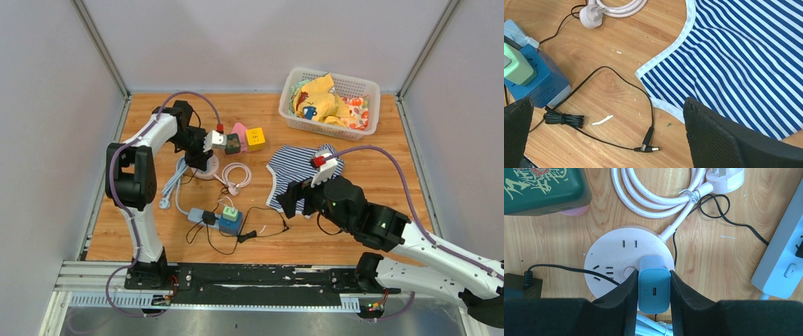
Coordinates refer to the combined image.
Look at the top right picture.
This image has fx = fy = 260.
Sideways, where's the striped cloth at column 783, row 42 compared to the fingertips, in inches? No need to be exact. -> right by 8 inches
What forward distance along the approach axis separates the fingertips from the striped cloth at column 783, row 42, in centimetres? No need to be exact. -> 15 centimetres
